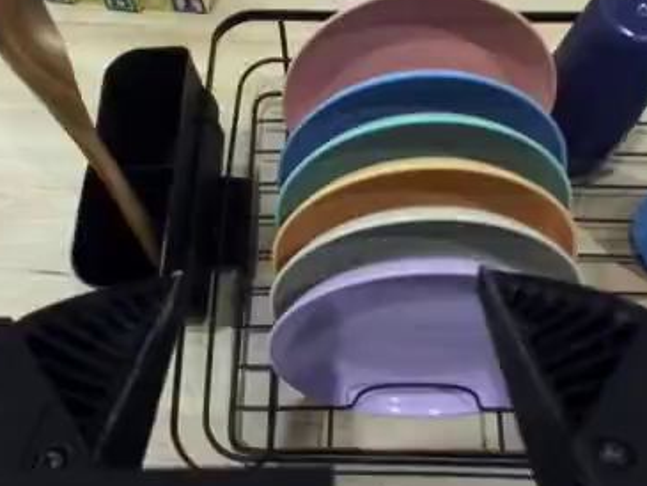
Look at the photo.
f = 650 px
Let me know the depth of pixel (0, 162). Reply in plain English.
Measured from the camera, pixel (0, 162) is 51.9 centimeters away.
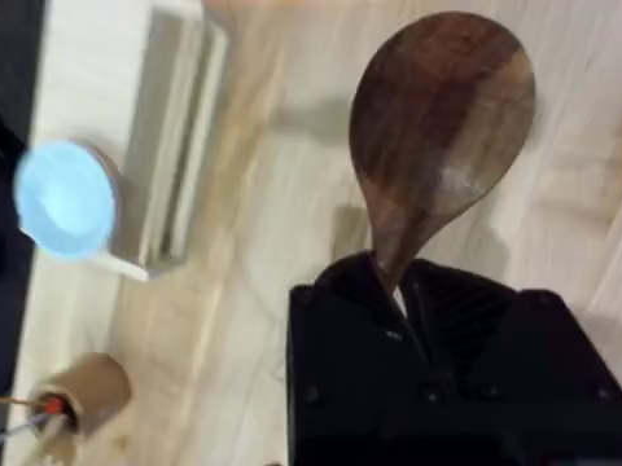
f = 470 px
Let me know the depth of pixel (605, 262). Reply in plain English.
Measured from the camera, pixel (605, 262) is 30.6 centimeters away.
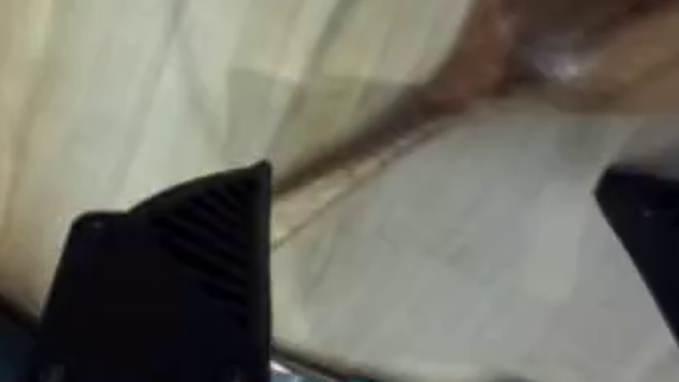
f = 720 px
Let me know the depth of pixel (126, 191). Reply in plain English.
Measured from the camera, pixel (126, 191) is 27.6 centimeters away.
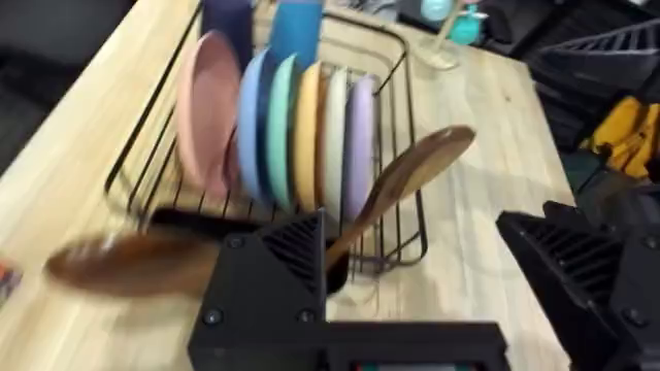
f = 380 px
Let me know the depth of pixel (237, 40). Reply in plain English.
Measured from the camera, pixel (237, 40) is 43.2 centimeters away.
